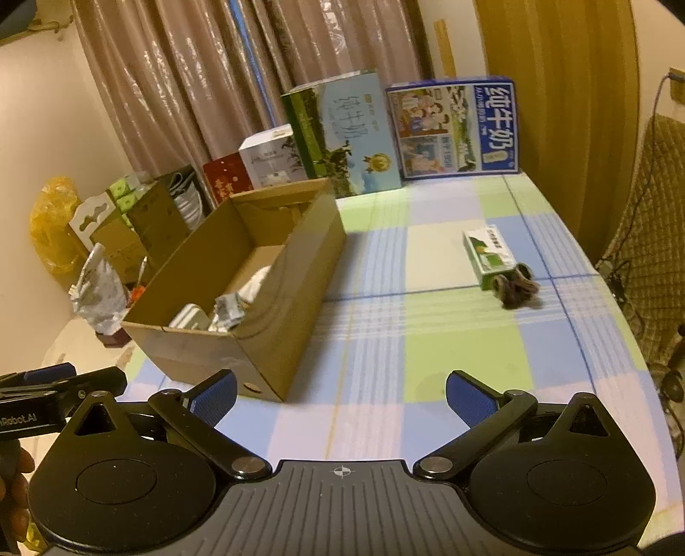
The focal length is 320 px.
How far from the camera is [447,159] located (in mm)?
652

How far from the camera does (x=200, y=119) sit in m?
1.409

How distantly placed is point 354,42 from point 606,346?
4.957 ft

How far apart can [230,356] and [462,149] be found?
630 millimetres

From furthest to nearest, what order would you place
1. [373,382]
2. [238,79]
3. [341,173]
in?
[238,79]
[341,173]
[373,382]

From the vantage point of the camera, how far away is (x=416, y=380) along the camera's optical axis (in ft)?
1.150

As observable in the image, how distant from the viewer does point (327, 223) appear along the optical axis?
0.501 meters

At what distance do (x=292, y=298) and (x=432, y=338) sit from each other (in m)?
0.181

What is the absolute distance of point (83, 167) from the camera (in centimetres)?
133.6

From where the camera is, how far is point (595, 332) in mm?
313

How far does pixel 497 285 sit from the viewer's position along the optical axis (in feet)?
1.267

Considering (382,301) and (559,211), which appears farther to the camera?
(559,211)

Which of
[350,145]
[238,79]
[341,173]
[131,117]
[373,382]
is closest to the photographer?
[373,382]

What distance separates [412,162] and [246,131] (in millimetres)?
1208

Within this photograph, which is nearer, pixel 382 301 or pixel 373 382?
pixel 373 382

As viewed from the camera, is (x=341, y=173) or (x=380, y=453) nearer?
(x=380, y=453)

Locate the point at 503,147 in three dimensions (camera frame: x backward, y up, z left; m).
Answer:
(-0.595, 0.332, -0.360)

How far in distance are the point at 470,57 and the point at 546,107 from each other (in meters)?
0.241

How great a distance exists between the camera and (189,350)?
0.332 meters

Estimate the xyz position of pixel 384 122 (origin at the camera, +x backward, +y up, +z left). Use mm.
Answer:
(-587, 356, -86)

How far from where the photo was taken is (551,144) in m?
0.646

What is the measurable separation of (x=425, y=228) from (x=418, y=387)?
1.050 feet

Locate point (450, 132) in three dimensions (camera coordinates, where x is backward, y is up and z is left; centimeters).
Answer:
(-60.5, 35.6, -23.5)
